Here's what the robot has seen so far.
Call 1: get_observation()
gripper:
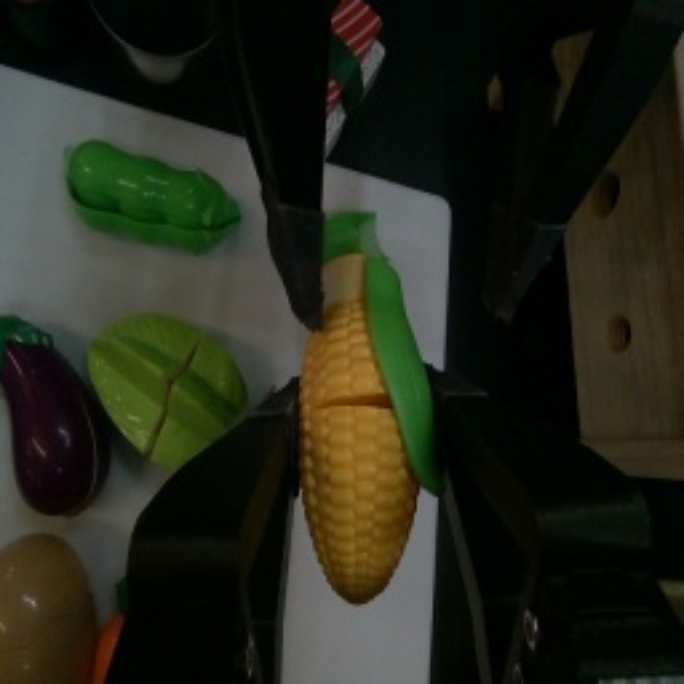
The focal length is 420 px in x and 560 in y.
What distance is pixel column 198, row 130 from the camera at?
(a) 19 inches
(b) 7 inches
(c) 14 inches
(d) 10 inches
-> d
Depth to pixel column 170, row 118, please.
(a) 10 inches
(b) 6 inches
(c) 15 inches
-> a
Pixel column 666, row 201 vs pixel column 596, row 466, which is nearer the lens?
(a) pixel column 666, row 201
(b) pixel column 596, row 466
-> b
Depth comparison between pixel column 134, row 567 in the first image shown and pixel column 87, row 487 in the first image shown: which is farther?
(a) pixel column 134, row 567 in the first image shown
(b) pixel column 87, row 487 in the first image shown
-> b
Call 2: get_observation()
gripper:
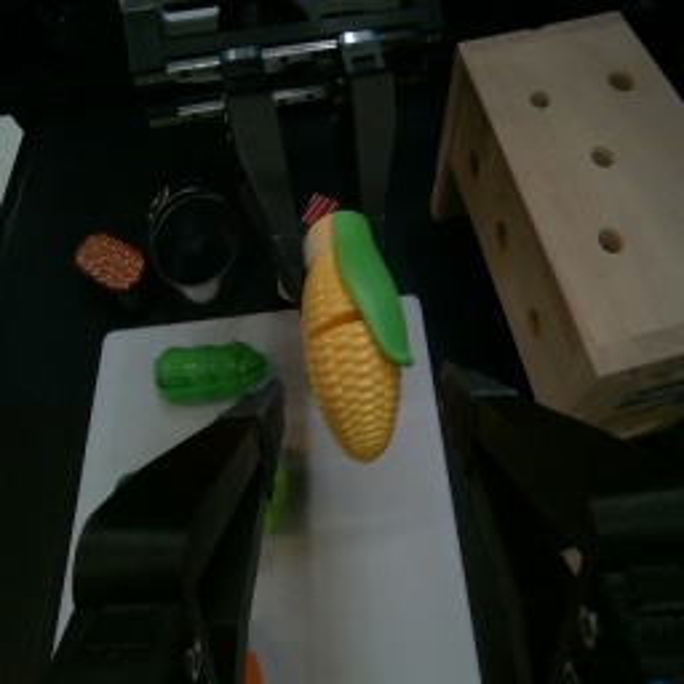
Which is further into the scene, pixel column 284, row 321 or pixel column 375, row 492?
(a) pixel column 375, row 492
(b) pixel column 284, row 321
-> b
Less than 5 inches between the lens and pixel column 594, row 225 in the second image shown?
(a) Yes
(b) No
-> b
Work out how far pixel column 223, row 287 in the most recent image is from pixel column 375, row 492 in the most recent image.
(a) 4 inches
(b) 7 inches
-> b
